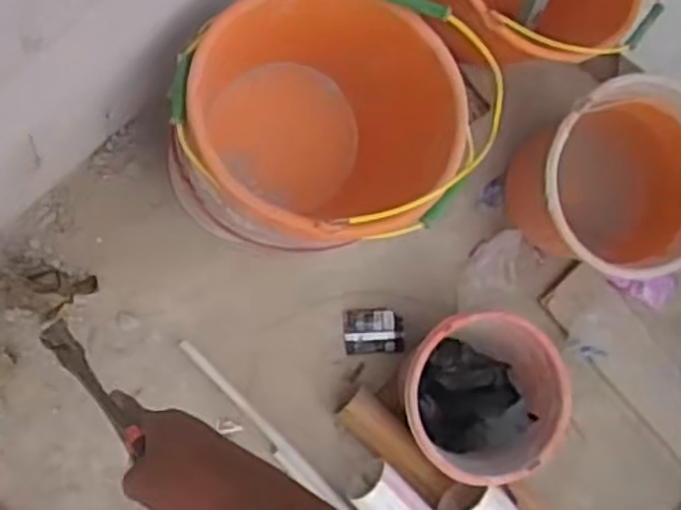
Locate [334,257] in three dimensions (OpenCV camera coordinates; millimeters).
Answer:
(-18, 3, 1316)

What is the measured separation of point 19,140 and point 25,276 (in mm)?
388

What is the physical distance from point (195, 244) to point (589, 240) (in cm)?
60.4

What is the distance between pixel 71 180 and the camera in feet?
4.021

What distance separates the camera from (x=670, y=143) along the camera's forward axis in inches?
49.73

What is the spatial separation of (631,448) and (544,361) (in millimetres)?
262

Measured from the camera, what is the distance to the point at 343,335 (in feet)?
4.437

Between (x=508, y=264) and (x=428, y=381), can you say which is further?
(x=508, y=264)

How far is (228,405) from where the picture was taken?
128.6cm

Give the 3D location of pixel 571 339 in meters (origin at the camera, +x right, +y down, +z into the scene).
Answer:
(0.375, 0.140, 1.435)

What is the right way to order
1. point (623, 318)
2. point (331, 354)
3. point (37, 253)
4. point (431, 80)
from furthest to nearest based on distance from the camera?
point (623, 318) → point (331, 354) → point (37, 253) → point (431, 80)

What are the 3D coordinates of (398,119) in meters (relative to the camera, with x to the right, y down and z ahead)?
(0.064, -0.168, 0.996)

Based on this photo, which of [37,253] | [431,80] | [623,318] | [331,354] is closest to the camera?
[431,80]

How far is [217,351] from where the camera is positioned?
4.213ft

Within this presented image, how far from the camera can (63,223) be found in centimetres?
123.0

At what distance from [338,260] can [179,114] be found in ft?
1.691

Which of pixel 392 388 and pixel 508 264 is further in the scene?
pixel 508 264

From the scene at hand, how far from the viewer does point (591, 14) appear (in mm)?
1384

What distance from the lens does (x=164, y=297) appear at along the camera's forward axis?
1.269 metres

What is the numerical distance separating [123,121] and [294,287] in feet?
1.280

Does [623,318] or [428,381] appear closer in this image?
[428,381]

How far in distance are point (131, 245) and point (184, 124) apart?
45.4 cm

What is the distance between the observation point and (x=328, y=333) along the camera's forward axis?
4.375 feet
